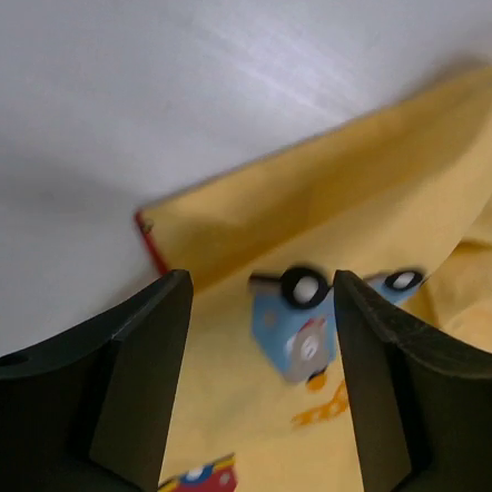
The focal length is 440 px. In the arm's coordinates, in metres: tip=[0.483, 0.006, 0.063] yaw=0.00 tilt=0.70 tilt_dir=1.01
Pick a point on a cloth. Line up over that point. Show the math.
Cloth: pixel (475, 190)
Where the gripper would land: (247, 266)
Error right in the image: about 0.099 m
Error up in the image: about 0.021 m
Image right, in the arm's axes = (cos(yaw), sin(yaw)) = (cos(0.00), sin(0.00)) = (1.000, 0.000)
Image up, in the arm's axes = (-sin(yaw), cos(yaw)) = (0.000, 1.000)
Move = error right * image right + error up * image up = 0.099 * (1.000, 0.000) + 0.021 * (0.000, 1.000) = (0.099, 0.021) m
Target = tip + move = (0.483, 0.006) + (0.099, 0.021) = (0.582, 0.027) m
Distance to move = sqrt(0.099^2 + 0.021^2) = 0.101 m
Lined up before moving (within 0.02 m)? 0.101 >= 0.02, so no
